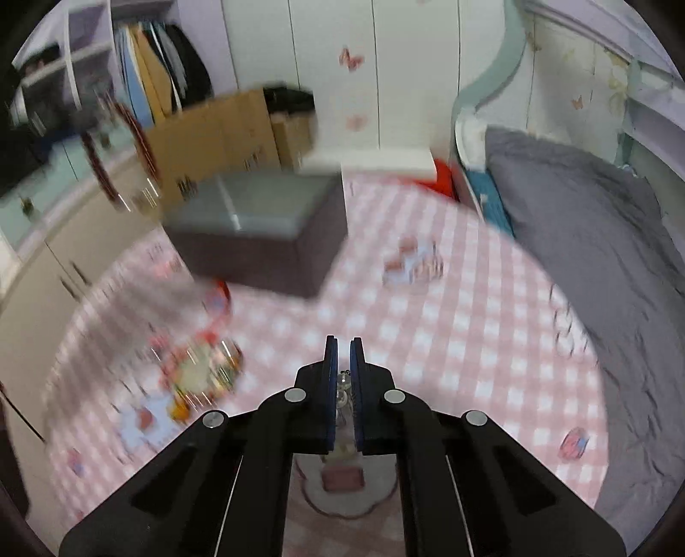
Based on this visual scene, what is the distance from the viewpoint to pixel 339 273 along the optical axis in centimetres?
21.9

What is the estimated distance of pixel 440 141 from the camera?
1.175 m

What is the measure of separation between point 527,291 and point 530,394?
0.093 metres

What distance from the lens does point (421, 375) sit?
0.498 feet

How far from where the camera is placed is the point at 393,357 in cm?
16.3

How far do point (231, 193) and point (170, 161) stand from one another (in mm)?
795

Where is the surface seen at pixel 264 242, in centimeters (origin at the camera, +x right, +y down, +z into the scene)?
(-5.0, -2.4, 16.6)

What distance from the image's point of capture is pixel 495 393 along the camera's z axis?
134 millimetres

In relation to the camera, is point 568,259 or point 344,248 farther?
point 568,259

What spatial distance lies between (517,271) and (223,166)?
2.700 feet

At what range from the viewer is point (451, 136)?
1132 mm

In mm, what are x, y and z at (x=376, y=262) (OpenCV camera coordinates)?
(30, -15, 224)

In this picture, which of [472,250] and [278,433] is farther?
[472,250]

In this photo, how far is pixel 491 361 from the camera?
0.150 metres

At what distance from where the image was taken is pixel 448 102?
100.9 cm

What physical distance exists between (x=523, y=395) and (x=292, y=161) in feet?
3.921

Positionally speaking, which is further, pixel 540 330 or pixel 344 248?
pixel 344 248
